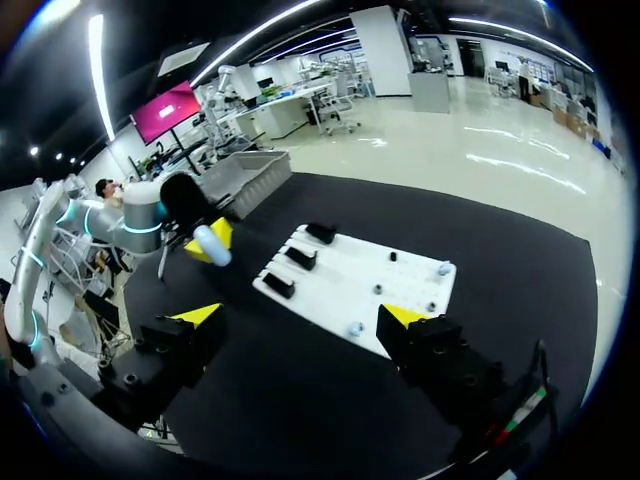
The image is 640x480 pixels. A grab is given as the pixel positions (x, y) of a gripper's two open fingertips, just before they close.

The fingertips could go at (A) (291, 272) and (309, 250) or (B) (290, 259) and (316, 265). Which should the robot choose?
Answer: A

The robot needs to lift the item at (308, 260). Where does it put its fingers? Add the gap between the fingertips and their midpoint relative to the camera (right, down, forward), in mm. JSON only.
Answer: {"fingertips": [[296, 271], [309, 252]], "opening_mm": 41, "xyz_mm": [-8, 47, 352]}

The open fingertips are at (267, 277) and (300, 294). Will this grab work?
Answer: Yes

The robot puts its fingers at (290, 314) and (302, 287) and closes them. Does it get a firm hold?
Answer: No

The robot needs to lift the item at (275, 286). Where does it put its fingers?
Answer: [[272, 298], [288, 278]]

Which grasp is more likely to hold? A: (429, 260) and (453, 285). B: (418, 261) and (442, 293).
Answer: A

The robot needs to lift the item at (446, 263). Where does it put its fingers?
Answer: [[430, 263], [458, 277]]

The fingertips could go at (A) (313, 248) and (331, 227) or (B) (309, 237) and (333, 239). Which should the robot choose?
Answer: A

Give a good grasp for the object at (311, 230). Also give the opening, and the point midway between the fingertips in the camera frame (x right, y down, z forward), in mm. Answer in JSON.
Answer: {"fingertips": [[304, 235], [340, 241]], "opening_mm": 73, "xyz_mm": [23, 8, 376]}

